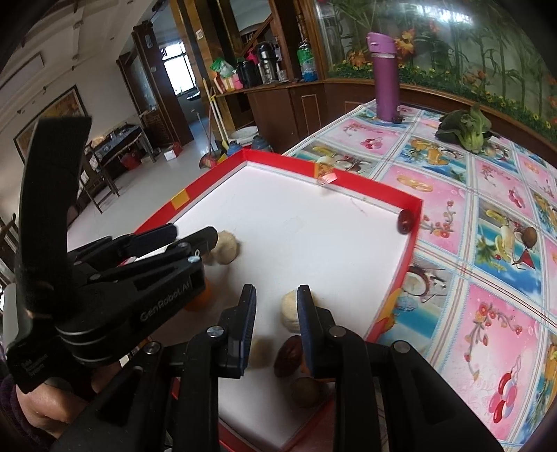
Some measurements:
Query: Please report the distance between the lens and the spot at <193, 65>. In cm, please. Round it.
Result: Roughly 152 cm from the viewpoint.
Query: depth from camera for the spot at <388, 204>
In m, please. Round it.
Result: 0.21 m from the camera.
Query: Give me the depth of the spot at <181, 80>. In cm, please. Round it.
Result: 347 cm.
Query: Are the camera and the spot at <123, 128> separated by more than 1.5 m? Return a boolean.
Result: True
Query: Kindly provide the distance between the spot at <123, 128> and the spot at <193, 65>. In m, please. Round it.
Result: I get 2.40 m.
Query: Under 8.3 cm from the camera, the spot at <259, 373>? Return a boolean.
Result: False
